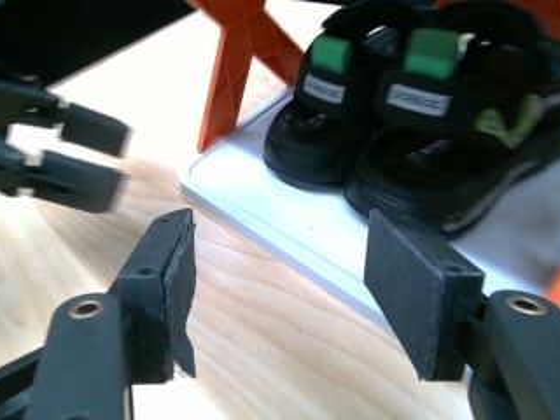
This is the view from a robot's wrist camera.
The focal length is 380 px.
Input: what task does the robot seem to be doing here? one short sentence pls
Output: It looks like it's placing shoes on a rack or picking them up from it.
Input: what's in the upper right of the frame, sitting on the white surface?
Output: a pair of black sandals
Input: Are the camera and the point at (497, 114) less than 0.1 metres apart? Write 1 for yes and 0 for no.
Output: 0
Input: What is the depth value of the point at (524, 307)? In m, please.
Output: 0.070 metres.
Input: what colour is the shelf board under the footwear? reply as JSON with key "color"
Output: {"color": "white"}
